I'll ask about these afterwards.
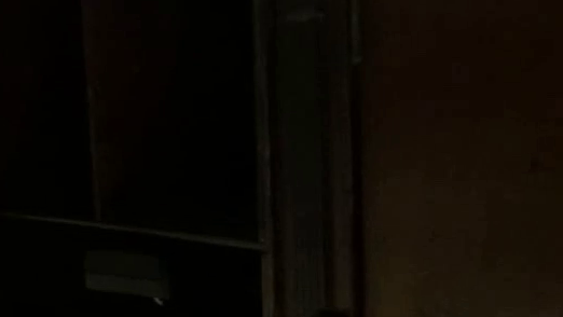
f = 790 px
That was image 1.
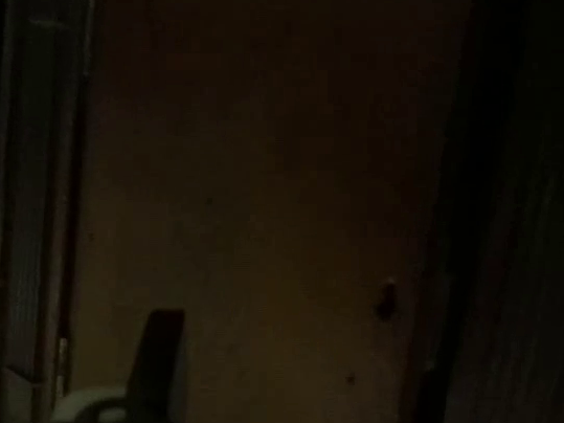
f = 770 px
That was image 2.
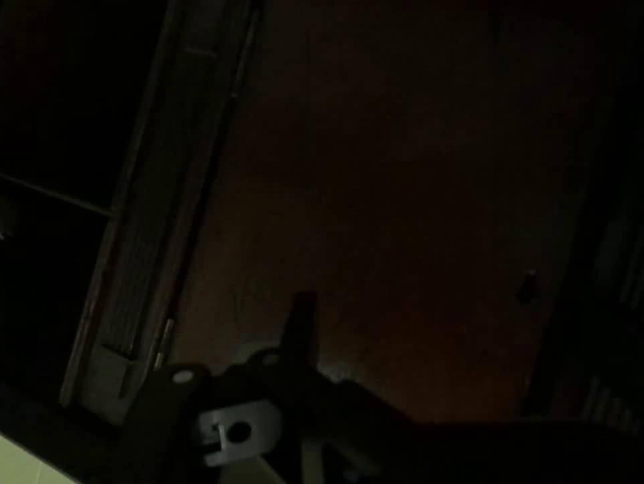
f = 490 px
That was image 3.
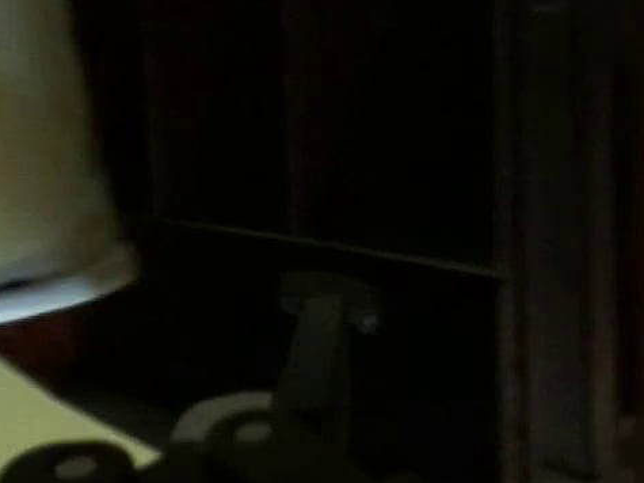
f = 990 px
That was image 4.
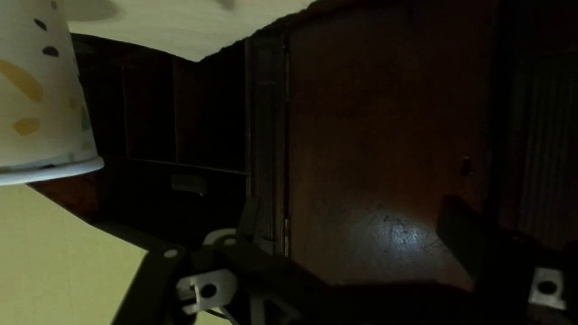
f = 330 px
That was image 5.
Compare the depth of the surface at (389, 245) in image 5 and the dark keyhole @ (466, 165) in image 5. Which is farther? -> The surface at (389, 245) in image 5 is the farther one.
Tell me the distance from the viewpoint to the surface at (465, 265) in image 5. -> Approximately 137 mm.
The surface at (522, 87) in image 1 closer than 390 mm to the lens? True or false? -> True.
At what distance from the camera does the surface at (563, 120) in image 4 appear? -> Roughly 290 mm.
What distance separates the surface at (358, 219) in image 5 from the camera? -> 242 mm from the camera.
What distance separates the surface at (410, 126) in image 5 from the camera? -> Estimated at 210 mm.
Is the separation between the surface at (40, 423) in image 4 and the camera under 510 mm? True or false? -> False.
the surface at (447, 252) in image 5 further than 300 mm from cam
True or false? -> False.
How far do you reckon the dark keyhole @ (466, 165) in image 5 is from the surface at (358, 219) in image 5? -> Estimated: 83 mm.
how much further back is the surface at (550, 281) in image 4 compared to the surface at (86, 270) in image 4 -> Around 115 mm, I think.
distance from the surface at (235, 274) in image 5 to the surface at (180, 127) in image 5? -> 310 mm
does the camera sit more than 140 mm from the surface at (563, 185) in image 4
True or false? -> True.
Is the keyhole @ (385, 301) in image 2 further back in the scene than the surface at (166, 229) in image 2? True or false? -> False.
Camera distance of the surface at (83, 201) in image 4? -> Approximately 190 mm.
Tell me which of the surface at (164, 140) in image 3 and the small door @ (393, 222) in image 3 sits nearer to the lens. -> The small door @ (393, 222) in image 3 is closest.
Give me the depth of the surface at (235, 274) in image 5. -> Around 102 mm.
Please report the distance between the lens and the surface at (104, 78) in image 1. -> I'd estimate 389 mm.
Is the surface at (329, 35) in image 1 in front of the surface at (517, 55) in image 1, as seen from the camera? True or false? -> False.
